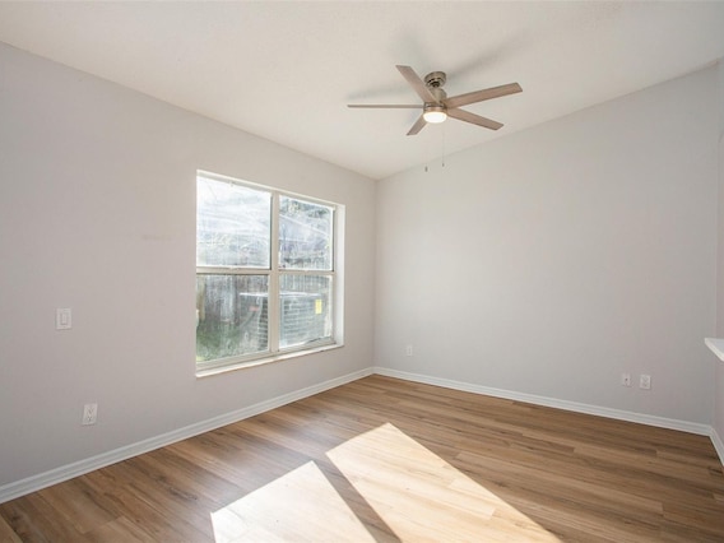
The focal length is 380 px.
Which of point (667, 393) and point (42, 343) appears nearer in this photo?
point (42, 343)

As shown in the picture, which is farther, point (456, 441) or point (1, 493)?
point (456, 441)

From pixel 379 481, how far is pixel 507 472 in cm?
90

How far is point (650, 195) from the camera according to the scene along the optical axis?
11.3ft

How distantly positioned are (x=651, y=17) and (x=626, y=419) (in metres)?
3.34

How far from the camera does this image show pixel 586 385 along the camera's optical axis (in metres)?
3.75

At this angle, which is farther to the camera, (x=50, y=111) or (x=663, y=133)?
(x=663, y=133)

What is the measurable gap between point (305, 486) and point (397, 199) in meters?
3.65

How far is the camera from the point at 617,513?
84.0 inches

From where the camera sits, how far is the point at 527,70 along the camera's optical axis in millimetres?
3037

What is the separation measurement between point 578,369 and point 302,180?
138 inches

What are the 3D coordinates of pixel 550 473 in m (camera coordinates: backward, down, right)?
(-2.59, 1.39, 1.30)

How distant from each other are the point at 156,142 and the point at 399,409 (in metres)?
3.19

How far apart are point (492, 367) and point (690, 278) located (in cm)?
205

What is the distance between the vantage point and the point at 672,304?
3334 mm

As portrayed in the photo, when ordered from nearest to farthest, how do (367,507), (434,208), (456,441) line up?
1. (367,507)
2. (456,441)
3. (434,208)

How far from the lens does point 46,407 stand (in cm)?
249

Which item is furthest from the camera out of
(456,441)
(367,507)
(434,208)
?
(434,208)

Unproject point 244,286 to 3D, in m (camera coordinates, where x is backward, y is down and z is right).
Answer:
(-3.77, 0.14, -1.13)

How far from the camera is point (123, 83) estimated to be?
279 centimetres

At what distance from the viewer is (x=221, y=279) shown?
3.58 m

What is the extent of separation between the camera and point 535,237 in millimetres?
4062

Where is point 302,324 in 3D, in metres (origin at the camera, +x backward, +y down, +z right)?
(-4.50, 0.61, -0.68)
